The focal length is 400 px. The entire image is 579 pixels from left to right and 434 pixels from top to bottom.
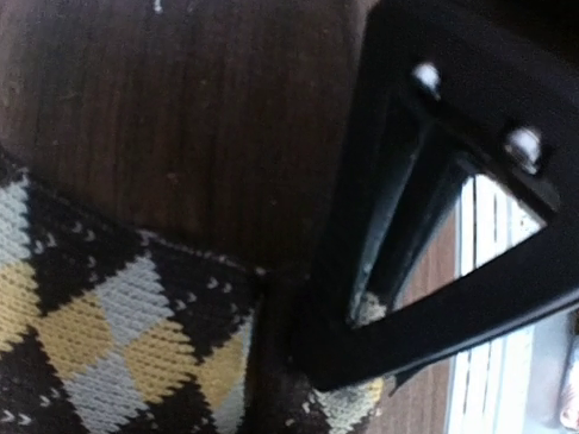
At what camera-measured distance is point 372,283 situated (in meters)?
0.084

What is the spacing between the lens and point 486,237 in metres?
0.185

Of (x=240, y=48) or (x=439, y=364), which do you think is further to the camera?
(x=439, y=364)

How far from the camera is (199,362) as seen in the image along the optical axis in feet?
0.237

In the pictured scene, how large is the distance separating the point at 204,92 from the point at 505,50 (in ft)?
0.200

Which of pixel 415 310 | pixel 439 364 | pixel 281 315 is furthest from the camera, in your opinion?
pixel 439 364

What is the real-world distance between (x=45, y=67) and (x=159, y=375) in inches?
2.38

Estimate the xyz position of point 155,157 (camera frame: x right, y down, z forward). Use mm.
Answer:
(-27, -12, 77)

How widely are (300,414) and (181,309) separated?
3.5 cm

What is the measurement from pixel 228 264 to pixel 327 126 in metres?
0.052

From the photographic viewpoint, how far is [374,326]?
0.071m

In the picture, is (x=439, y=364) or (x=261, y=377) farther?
(x=439, y=364)

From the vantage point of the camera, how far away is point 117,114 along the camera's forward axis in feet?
0.235

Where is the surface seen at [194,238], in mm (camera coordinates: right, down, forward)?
(-20, 4, 82)

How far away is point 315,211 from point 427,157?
3.8cm

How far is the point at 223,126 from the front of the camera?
88mm

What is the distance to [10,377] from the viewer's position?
0.164 feet

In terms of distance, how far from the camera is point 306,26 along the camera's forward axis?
106mm

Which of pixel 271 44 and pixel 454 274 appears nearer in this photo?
pixel 271 44

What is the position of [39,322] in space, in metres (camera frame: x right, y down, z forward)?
(-0.041, 0.016, 0.055)

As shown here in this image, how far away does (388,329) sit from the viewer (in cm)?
6.9

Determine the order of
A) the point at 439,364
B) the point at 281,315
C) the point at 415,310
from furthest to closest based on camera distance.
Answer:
the point at 439,364
the point at 281,315
the point at 415,310
